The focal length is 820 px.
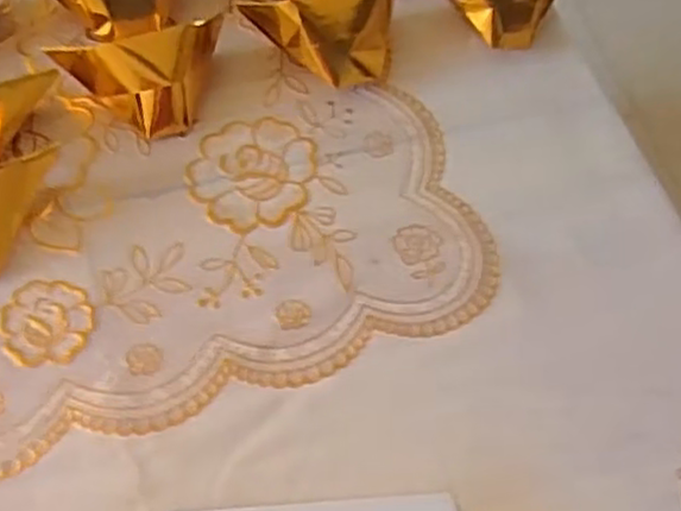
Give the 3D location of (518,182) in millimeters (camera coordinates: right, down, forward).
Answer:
(103, -42, 479)

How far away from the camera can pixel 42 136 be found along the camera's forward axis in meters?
0.459

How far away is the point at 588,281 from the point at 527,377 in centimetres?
6.8

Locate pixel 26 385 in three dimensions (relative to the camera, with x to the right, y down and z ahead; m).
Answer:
(-0.153, 0.063, 0.393)

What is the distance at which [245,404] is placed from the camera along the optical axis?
0.404 m

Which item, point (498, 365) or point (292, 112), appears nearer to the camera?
point (498, 365)

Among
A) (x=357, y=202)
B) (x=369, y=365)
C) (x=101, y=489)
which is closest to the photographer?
(x=101, y=489)

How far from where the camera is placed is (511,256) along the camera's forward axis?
45.6 centimetres

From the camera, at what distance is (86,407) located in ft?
1.287

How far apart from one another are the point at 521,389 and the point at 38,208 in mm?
271

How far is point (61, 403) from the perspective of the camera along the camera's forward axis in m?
0.392

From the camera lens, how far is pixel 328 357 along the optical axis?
42.0cm

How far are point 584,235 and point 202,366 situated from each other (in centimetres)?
22.3

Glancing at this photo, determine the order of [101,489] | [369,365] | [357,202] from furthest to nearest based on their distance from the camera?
[357,202] > [369,365] > [101,489]

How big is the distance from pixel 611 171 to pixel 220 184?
0.745ft

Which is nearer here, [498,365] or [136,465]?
[136,465]

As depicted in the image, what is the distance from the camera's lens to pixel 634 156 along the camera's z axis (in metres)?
0.491

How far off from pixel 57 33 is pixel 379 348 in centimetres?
27.5

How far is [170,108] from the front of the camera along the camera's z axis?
0.467 metres

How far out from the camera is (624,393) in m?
0.430

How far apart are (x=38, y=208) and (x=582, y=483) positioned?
1.023 feet

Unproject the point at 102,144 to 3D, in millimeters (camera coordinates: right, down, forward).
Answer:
(-135, -63, 459)
